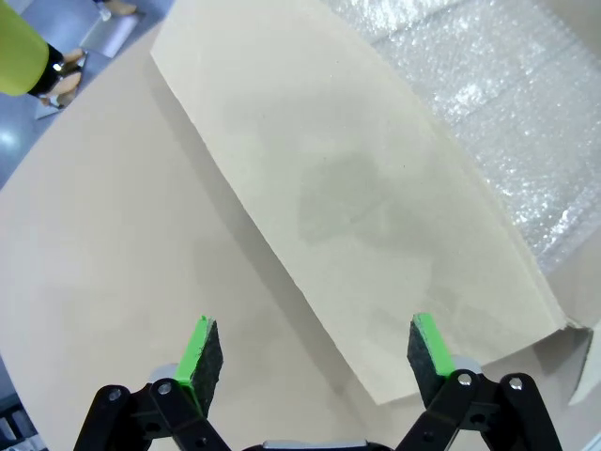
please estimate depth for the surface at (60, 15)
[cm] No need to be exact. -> That's 143 cm.
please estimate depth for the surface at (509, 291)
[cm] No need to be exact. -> That's 13 cm.
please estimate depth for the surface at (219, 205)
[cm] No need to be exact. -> That's 26 cm.
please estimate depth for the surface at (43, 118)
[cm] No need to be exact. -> That's 134 cm.
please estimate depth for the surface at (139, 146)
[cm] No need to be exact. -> That's 28 cm.
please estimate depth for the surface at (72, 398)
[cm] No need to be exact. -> That's 27 cm.
